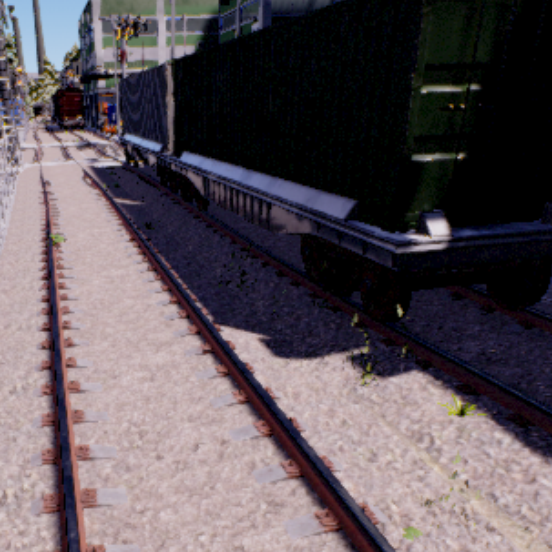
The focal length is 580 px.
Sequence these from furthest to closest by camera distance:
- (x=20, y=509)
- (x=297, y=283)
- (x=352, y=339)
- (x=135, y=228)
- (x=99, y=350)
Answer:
(x=135, y=228) > (x=297, y=283) > (x=352, y=339) > (x=99, y=350) > (x=20, y=509)

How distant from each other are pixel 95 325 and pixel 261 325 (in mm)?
2495

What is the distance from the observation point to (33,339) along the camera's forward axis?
305 inches

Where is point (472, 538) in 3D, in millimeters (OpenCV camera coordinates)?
(1467, 2006, 4527)

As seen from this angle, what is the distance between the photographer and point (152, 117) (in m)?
22.3

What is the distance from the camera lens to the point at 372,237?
25.4ft

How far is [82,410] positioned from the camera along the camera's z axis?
574 centimetres

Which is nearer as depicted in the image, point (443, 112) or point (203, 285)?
point (443, 112)

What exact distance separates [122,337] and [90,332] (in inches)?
21.8

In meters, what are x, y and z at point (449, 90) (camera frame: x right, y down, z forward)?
(1.81, -1.97, 7.52)

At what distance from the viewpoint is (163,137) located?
67.8ft

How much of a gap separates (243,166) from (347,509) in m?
9.37

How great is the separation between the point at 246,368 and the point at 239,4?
244ft

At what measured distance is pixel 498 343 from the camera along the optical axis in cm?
827

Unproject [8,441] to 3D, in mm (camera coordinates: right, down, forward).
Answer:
(-2641, 1621, 5226)

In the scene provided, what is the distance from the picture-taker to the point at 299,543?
4.16 metres

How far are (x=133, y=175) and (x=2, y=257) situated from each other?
592 inches

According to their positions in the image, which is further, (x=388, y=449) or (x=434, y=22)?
(x=434, y=22)

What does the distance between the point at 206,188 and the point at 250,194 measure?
3768 millimetres

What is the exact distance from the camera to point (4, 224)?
1611 cm

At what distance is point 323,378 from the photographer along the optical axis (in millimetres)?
7234

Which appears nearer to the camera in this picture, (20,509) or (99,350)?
(20,509)

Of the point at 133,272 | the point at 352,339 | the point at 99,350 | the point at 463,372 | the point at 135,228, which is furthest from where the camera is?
the point at 135,228
